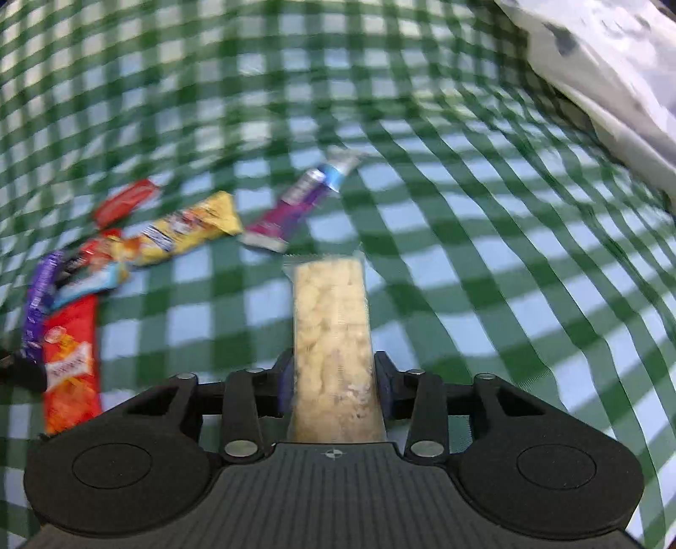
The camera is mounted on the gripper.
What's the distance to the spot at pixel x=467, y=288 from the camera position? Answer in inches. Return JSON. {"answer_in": 7.1}
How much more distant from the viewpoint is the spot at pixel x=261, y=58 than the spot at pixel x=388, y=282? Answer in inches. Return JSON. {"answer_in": 6.0}
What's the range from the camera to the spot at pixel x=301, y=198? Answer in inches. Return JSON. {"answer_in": 9.5}
